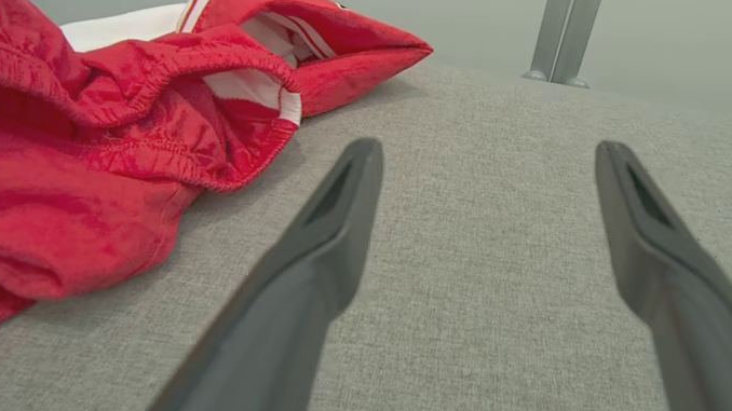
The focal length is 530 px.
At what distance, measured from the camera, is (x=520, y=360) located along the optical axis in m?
0.226

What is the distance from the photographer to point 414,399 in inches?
8.51

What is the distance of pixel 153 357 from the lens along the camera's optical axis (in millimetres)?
231

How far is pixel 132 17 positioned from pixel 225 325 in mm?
429

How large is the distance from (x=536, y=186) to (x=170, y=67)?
0.687 feet

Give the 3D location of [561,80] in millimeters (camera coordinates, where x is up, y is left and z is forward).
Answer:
(186, -290, 737)

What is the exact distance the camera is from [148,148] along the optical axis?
0.261m

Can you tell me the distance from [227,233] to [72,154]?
7.4cm

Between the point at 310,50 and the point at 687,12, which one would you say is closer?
the point at 310,50

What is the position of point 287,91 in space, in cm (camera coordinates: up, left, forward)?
(6.4, 4.2, 29.6)

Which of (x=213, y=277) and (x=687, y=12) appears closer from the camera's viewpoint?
(x=213, y=277)

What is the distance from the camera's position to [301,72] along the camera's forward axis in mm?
346

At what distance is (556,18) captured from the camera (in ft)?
2.236

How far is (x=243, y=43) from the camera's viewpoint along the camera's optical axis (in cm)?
30.6

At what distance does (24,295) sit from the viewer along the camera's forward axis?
0.228 metres

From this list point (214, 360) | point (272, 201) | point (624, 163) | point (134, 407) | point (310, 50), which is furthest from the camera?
point (310, 50)

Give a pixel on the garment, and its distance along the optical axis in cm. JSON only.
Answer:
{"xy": [21, 158], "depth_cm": 22.9}

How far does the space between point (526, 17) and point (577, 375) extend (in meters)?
0.592
